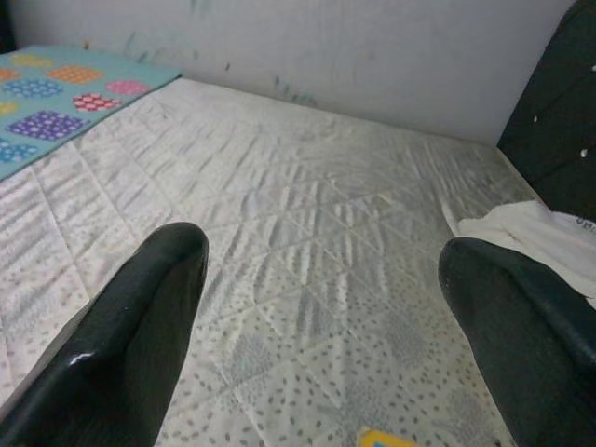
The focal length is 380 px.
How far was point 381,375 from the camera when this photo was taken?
50.3 centimetres

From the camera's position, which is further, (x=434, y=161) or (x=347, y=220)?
(x=434, y=161)

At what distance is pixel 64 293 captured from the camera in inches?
20.47

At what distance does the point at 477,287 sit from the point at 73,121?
1.082m

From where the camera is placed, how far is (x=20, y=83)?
1047mm

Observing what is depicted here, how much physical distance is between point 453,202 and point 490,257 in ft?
3.082

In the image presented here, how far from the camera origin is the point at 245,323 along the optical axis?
0.533 metres

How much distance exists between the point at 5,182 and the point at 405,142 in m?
1.048

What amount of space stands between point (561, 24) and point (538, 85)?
174 mm

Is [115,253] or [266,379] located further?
[115,253]

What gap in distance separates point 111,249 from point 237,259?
0.657 feet

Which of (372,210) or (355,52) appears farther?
(355,52)

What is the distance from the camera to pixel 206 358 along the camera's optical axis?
47.7cm

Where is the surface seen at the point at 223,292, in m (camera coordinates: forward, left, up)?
(0.571, 0.120, -0.106)

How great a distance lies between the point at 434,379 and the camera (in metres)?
0.516

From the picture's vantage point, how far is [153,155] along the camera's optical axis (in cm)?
87.1

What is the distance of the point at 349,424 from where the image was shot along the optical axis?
0.441 meters

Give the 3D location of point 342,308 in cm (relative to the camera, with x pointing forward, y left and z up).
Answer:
(59.1, -6.1, -13.4)

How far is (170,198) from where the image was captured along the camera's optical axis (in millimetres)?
746

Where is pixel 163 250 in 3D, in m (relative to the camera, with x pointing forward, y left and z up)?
(0.082, 0.030, -0.006)

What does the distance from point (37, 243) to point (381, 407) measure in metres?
0.561

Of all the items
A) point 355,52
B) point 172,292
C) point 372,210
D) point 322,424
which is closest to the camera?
point 172,292

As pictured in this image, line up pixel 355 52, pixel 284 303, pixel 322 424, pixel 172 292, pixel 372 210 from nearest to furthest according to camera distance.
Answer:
pixel 172 292
pixel 322 424
pixel 284 303
pixel 372 210
pixel 355 52
